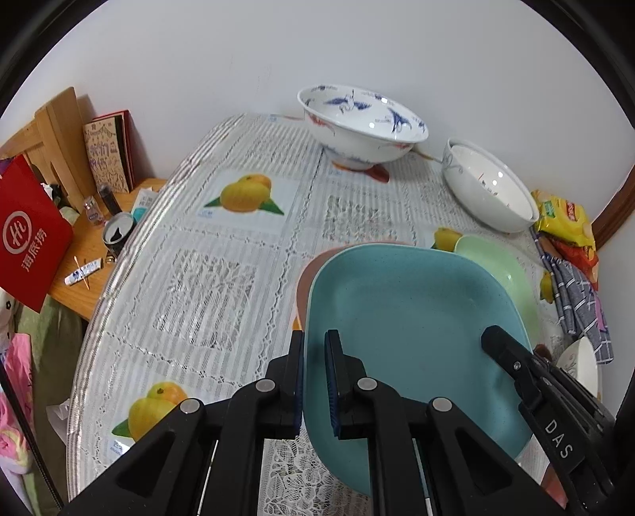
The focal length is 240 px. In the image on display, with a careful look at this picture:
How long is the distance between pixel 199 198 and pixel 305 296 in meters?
0.173

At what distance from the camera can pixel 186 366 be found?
162 millimetres

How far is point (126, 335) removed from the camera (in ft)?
0.530

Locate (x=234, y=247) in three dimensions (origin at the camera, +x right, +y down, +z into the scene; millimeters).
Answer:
(-74, -27, 219)

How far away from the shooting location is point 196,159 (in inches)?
10.97

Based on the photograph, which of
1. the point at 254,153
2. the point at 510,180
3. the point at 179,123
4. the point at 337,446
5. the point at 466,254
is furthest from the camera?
the point at 179,123

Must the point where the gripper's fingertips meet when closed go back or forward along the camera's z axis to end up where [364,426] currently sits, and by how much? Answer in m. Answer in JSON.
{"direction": "back", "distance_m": 0.064}

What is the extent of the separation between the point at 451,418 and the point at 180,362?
0.182m

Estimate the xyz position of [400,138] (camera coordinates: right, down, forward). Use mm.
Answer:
(129, -206, 306)

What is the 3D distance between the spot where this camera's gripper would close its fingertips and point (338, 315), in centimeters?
2.2

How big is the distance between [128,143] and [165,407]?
0.583m

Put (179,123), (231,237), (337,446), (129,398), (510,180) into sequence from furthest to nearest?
(179,123) > (510,180) > (231,237) > (129,398) > (337,446)

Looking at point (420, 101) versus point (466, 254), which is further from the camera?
point (420, 101)

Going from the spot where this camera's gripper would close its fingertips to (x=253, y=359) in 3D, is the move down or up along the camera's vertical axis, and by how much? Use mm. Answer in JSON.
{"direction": "down", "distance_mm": 28}

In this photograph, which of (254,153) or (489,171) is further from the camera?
(489,171)

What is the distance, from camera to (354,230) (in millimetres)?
252

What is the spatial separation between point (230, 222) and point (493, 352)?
250 mm

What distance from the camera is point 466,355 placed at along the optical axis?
0.448 feet

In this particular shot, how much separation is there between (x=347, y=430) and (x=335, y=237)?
0.646ft

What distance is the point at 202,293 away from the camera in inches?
7.60

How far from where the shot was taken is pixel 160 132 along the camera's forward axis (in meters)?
0.396

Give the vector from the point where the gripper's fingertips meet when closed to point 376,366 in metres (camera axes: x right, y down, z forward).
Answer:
(0.037, 0.017, 0.002)

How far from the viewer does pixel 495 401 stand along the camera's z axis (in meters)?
0.108

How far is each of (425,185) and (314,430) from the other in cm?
35.3

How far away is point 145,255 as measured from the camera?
0.200 meters

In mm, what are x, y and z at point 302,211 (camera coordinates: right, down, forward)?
(-12, -69, 254)

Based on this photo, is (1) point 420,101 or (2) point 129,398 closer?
(2) point 129,398
